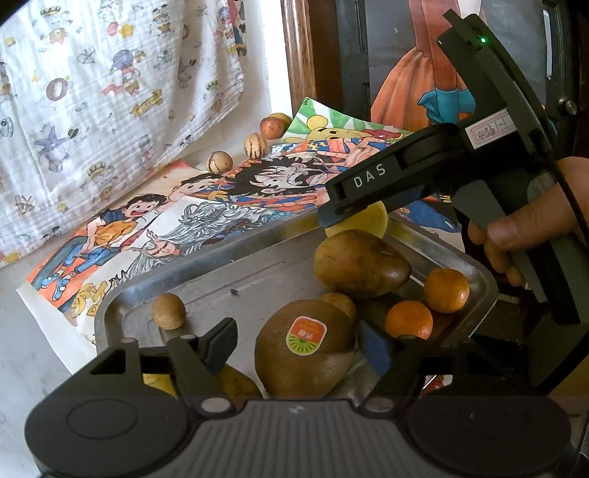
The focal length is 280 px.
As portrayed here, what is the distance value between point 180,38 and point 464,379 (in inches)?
23.90

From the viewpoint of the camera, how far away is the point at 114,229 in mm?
360

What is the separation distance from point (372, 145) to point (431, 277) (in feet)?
1.152

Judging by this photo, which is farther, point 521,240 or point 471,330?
point 471,330

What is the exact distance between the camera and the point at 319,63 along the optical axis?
0.676 m

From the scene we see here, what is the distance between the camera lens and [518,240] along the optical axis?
0.112 metres

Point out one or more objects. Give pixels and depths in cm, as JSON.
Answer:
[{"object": "metal tray", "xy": [118, 296], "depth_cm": 20.4}]

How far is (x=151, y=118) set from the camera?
0.408m

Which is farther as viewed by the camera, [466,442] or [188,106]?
[188,106]

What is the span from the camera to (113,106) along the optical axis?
33.6 centimetres

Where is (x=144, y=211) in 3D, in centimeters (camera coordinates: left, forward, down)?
(24.0, 40.3, -4.7)

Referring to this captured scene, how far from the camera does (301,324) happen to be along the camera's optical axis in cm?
12.5

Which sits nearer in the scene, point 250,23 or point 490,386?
point 490,386

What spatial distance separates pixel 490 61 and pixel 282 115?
705 millimetres

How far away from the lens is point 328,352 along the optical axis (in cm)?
12.0

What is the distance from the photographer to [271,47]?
65.9 centimetres

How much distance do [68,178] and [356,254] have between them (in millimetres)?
403

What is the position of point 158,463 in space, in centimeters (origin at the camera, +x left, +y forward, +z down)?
(2.7, 3.6, 4.3)
